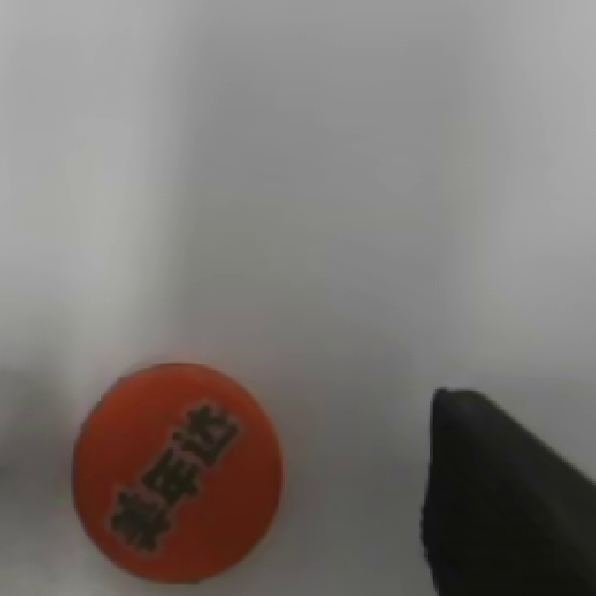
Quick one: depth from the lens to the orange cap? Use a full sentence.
The orange cap appears at a camera distance of 11.9 cm.
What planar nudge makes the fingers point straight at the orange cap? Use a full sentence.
Aiming the tool tip at the orange cap without moving forward requires 0.5 cm left and 0.2 cm up.
